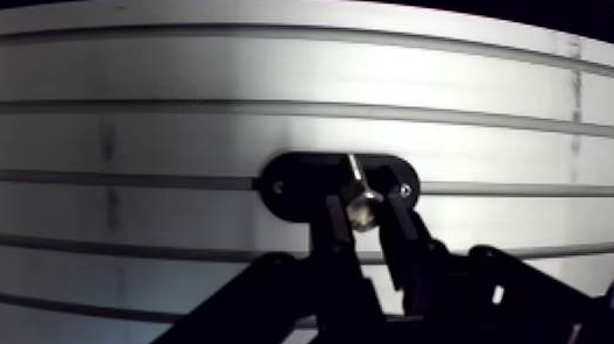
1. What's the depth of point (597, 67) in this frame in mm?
306
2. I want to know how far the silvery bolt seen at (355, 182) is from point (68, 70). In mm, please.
213
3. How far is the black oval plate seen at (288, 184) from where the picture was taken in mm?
278
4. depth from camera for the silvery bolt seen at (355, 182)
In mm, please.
187
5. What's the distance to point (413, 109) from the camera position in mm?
297
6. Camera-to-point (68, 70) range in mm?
269
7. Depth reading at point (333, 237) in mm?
146
